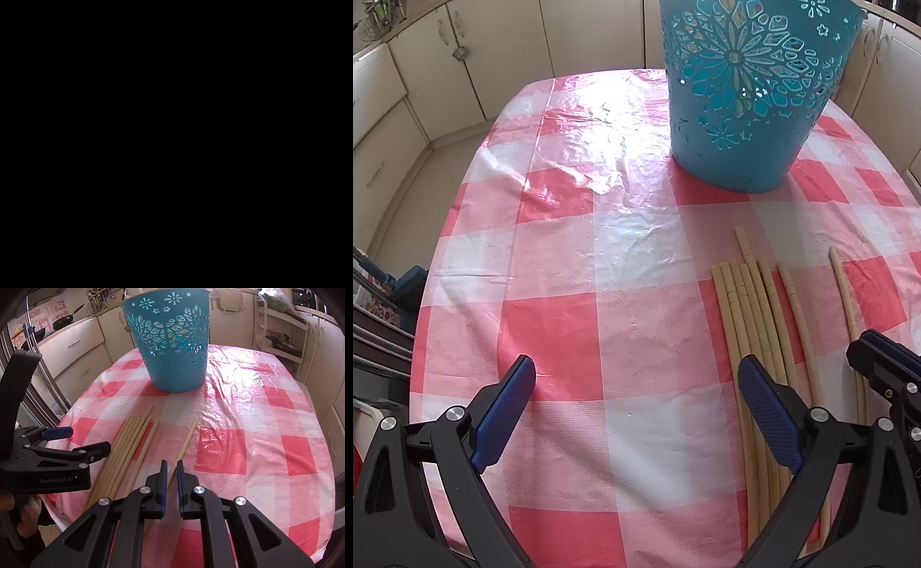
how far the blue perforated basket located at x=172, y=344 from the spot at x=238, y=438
13.8 cm
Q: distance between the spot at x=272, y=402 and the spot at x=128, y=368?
33.3 cm
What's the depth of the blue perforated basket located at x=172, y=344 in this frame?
13.7 cm
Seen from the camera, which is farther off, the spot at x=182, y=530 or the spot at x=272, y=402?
The spot at x=272, y=402
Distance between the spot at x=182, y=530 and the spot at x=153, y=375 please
20.9 cm
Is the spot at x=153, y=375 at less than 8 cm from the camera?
No
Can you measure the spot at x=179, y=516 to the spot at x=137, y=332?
21.3 cm
